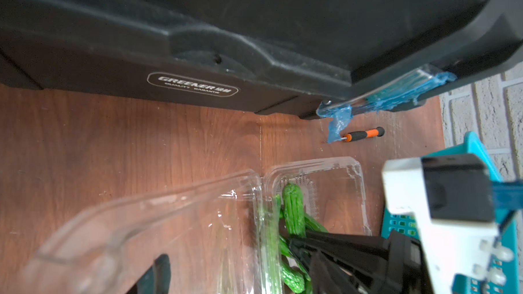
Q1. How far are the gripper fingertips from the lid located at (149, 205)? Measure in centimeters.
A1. 9.9

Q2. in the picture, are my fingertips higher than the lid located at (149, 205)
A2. no

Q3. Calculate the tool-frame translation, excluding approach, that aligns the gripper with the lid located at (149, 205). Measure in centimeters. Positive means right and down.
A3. [-7.7, 2.3]

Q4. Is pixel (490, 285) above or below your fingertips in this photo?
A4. below

